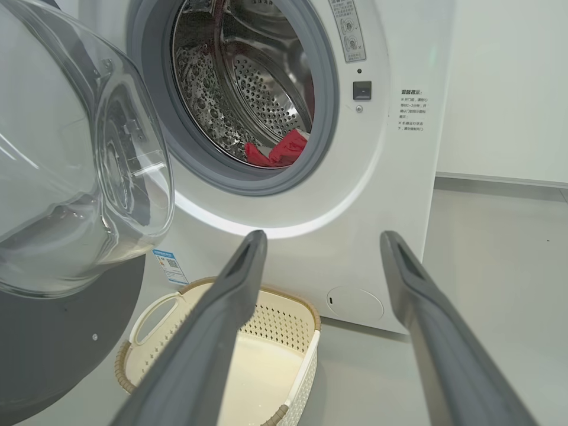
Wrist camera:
Prompt: need distance the drum @ <253, 89> to the point at <490, 96>
(Unit: millimetres) Digits only.
Response: 653

Prompt: How far from the camera would you say the drum @ <253, 89> is in millimetres? Digits only.
Response: 819

Prompt: the point at <563, 221> or the point at <304, 267> nearer to camera
Response: point at <304, 267>

Prompt: Depth of the point at <149, 210> from the viewer in millimetres? Digits only.
Response: 326

Prompt: What's the range from the camera to the point at <115, 383> in millimetres? Digits only.
Response: 553

Prompt: What depth does the camera see the point at <493, 98> at in millimetres? Digits only.
Response: 760

